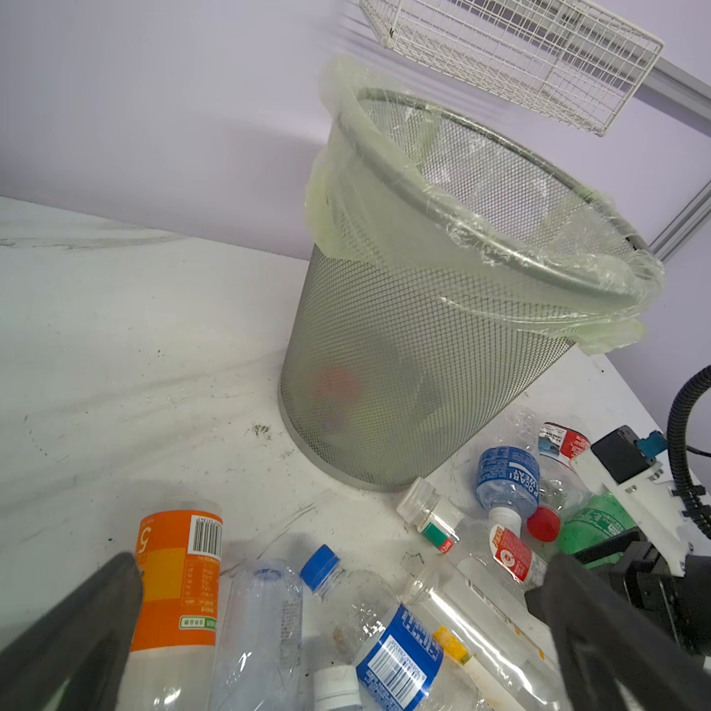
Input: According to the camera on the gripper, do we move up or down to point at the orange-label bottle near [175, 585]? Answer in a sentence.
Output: To point straight at the orange-label bottle near [175, 585], the robot's hand shifts in its camera picture down.
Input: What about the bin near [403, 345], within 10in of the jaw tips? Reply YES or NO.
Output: YES
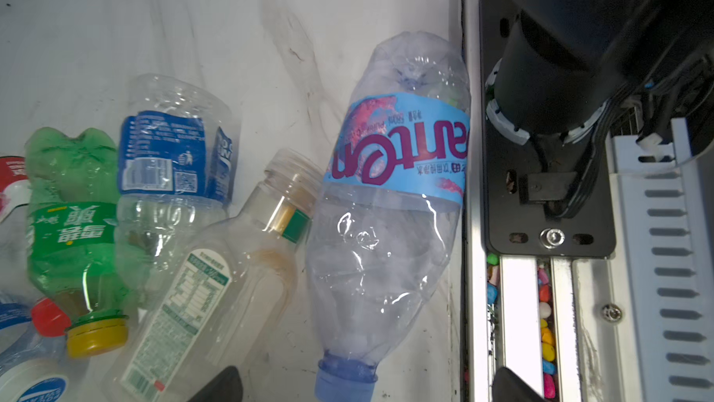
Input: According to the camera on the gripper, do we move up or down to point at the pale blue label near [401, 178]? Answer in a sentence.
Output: To point straight at the pale blue label near [401, 178], the robot's hand shifts in its camera picture up.
